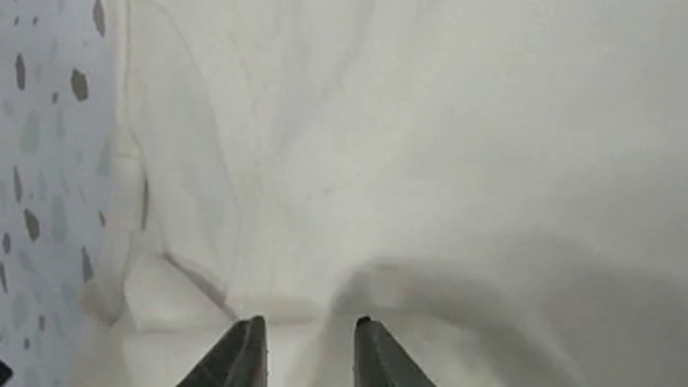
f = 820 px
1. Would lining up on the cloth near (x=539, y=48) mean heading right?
Yes
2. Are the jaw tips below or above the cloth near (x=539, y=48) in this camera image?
Below
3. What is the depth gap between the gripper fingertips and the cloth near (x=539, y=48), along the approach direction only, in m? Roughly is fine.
Roughly 0.06 m
